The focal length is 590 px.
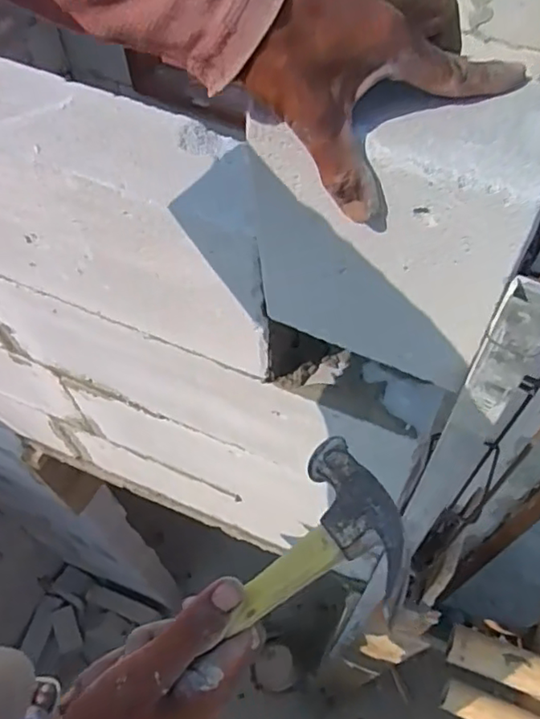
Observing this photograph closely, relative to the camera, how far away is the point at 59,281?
24.42 inches

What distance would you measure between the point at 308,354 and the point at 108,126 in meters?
0.27

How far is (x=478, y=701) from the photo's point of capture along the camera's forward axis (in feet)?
3.70

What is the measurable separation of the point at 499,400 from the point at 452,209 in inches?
5.76

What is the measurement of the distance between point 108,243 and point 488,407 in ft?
1.12

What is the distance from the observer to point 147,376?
0.72 m

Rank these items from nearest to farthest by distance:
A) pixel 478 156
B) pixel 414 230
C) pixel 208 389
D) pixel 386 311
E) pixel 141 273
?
pixel 478 156, pixel 414 230, pixel 386 311, pixel 141 273, pixel 208 389

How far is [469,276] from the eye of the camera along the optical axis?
13.51 inches

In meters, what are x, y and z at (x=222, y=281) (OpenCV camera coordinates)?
(-0.038, -0.063, 0.490)

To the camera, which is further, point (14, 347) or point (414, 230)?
point (14, 347)

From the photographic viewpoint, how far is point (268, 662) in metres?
2.47

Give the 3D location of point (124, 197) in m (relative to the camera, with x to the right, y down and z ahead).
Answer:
(-0.107, -0.120, 0.457)

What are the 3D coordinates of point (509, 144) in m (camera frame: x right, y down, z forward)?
(0.125, -0.112, 0.303)

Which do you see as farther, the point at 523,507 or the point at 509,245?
the point at 523,507

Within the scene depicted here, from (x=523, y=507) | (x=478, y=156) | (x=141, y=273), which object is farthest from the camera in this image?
(x=523, y=507)

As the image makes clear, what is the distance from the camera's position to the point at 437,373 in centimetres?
42.9

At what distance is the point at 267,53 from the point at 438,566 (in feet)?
2.59

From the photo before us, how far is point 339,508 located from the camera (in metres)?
0.35

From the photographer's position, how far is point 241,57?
277mm

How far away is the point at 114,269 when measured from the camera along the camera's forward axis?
55.7cm

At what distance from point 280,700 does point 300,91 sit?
2.69 metres

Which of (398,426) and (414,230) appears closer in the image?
(414,230)

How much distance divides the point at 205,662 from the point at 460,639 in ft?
3.44
